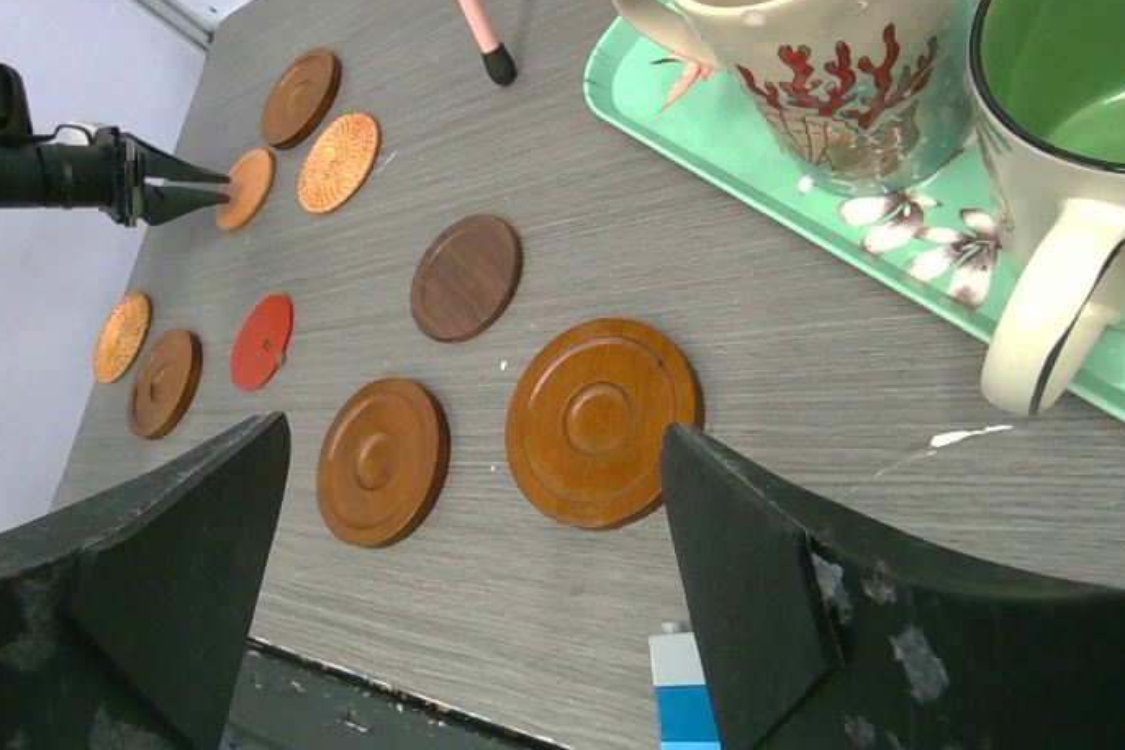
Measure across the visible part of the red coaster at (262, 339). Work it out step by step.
True size ≈ 8.6 cm
Edges: (246, 390), (278, 294)
Size in pixels = √((278 - 246)² + (390 - 294)²) = 101 px
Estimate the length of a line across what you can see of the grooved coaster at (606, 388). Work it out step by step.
True size ≈ 10.7 cm
Edges: (551, 516), (647, 327)
Size in pixels = √((647 - 551)² + (516 - 327)²) = 212 px
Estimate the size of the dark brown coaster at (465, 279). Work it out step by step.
True size ≈ 8.7 cm
Edges: (429, 334), (504, 223)
Size in pixels = √((504 - 429)² + (334 - 223)²) = 134 px
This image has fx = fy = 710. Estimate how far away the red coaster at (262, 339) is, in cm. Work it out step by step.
Depth = focal length × true size / size in pixels = 710 × 8.6 / 101 = 60.5 cm
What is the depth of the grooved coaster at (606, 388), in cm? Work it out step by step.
Depth = focal length × true size / size in pixels = 710 × 10.7 / 212 = 35.8 cm
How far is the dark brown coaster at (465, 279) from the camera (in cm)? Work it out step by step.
Depth = focal length × true size / size in pixels = 710 × 8.7 / 134 = 46.1 cm
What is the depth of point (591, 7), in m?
0.485
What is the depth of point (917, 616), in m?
0.063
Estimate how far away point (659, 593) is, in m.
0.321
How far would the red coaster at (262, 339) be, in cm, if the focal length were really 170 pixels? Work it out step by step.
Depth = focal length × true size / size in pixels = 170 × 8.6 / 101 = 14.5 cm
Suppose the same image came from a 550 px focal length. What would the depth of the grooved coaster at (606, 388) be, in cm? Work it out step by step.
Depth = focal length × true size / size in pixels = 550 × 10.7 / 212 = 27.8 cm
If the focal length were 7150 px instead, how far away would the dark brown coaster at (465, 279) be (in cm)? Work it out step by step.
Depth = focal length × true size / size in pixels = 7150 × 8.7 / 134 = 464.2 cm
